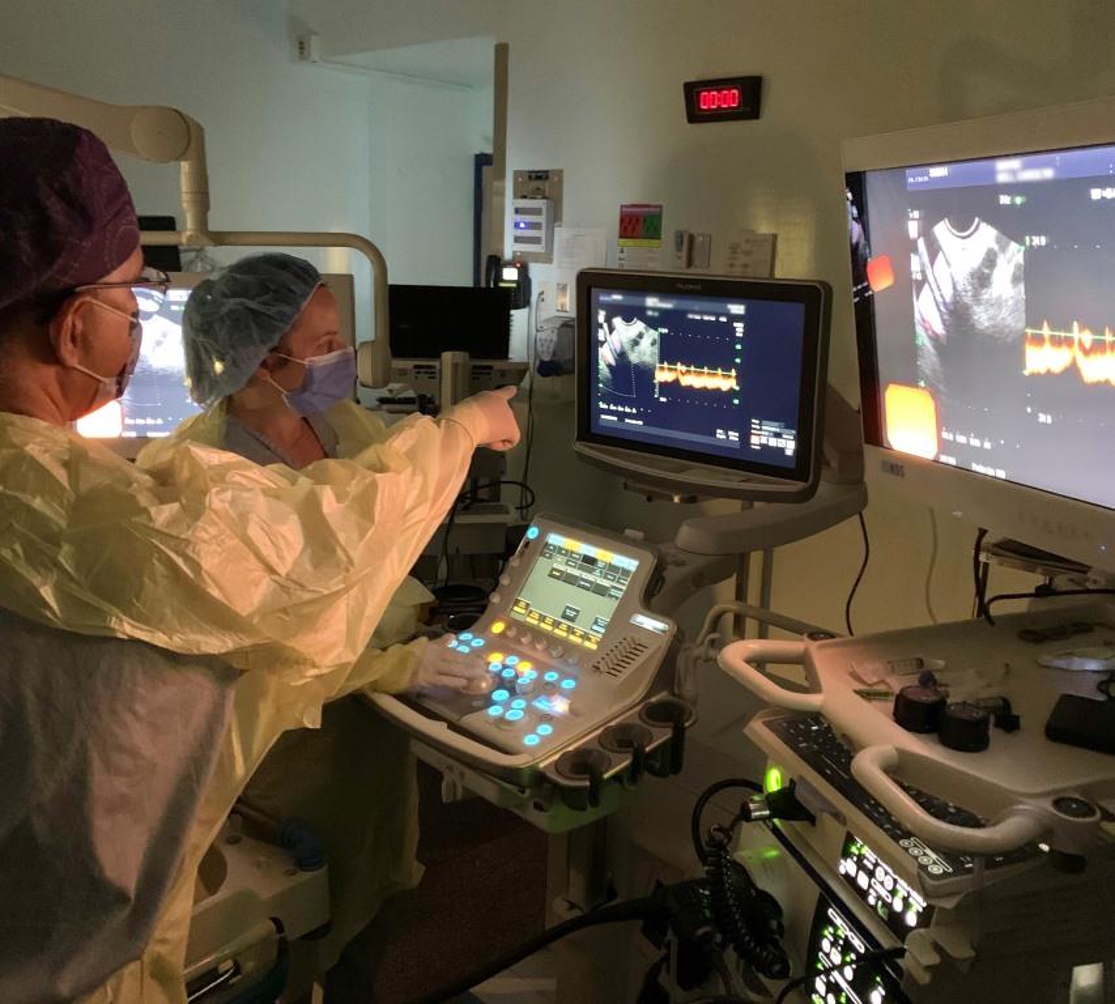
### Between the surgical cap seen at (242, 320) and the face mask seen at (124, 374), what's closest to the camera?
The face mask is closest.

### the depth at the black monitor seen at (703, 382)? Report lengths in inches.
About 99.3 in from the camera.

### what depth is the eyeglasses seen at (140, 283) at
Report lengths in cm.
Somewhere near 200.7 cm.

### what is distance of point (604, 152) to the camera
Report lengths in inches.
Approximately 150.3 in.

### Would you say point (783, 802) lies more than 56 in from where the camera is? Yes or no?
yes

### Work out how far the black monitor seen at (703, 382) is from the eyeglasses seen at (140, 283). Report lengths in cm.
My estimate is 95.1 cm.

